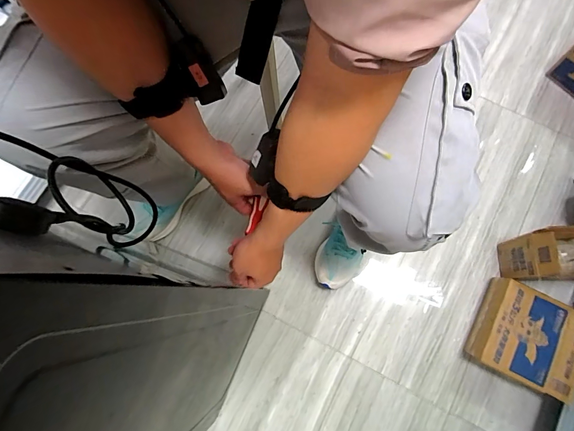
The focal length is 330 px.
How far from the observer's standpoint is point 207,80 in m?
0.396

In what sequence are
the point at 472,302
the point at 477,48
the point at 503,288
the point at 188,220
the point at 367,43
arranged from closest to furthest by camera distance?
the point at 367,43
the point at 477,48
the point at 503,288
the point at 472,302
the point at 188,220

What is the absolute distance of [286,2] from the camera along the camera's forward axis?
35.4 cm

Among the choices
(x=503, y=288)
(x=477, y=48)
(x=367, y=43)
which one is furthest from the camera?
(x=503, y=288)

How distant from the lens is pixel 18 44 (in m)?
0.374

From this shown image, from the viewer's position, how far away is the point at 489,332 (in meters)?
0.688

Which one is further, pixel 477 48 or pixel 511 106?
pixel 511 106

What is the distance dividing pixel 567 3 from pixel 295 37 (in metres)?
1.198

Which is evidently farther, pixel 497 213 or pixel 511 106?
pixel 511 106

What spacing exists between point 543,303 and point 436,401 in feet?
1.095

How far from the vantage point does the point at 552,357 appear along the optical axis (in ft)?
2.130

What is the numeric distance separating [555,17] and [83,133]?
136.5 cm

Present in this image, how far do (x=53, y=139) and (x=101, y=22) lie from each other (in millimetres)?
143

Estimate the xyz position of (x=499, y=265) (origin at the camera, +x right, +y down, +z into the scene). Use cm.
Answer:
(55.0, 12.9, 79.5)

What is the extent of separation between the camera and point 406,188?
308 mm

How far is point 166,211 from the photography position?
871 mm

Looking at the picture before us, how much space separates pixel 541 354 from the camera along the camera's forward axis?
654 mm

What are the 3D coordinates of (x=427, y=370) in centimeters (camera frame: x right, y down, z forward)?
(34.2, 37.5, 76.6)

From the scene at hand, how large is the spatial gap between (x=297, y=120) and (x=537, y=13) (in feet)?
4.013

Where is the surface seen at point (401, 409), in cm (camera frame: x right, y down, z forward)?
(27.5, 46.1, 75.9)

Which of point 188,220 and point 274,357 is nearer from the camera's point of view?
point 274,357

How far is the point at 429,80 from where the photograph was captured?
0.990 feet

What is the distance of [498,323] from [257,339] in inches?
22.00
